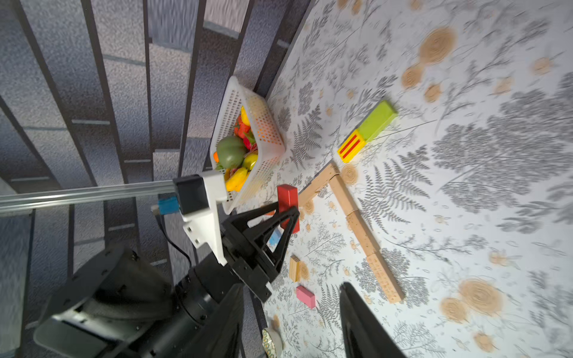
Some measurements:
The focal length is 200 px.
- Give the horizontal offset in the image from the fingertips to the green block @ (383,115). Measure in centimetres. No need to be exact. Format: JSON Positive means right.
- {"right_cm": 14}
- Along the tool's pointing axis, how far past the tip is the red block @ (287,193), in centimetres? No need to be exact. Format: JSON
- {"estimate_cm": 17}
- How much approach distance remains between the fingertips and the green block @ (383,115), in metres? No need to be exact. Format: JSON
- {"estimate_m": 0.26}
